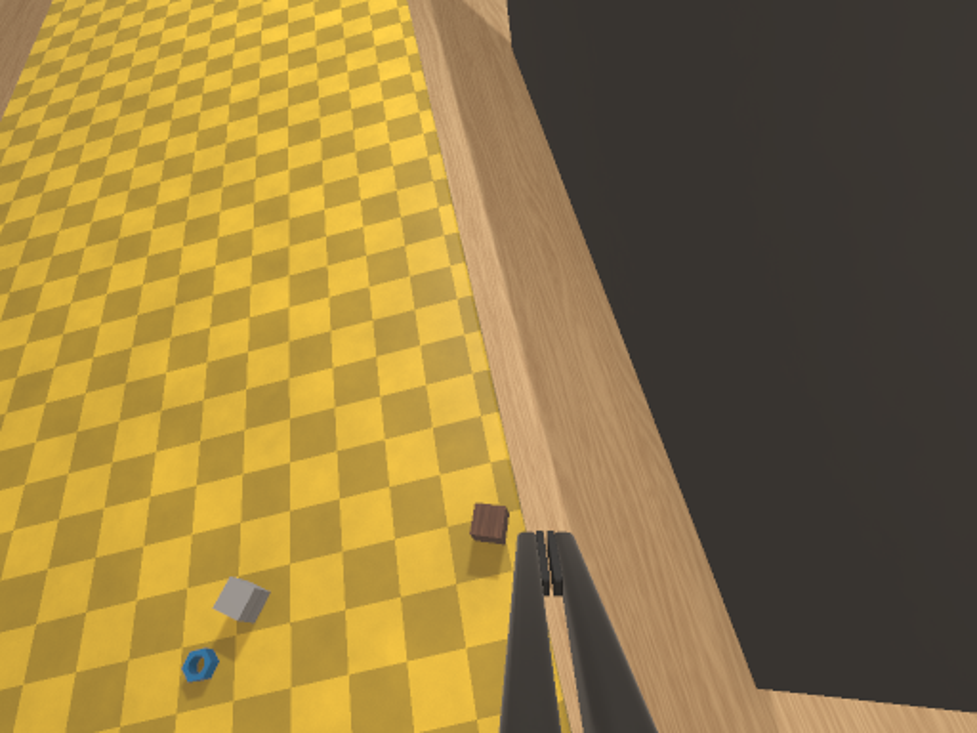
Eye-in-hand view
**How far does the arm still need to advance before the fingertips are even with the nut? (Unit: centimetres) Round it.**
Roughly 21 centimetres

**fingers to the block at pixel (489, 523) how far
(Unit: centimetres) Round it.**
Roughly 28 centimetres

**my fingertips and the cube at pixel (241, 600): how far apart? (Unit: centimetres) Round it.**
Roughly 35 centimetres

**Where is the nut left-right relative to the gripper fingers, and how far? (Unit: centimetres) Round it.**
Left by 23 centimetres

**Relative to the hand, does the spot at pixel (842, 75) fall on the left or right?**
Right

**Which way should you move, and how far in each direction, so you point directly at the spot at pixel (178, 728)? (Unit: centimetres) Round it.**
Left by 23 centimetres; down by 27 centimetres

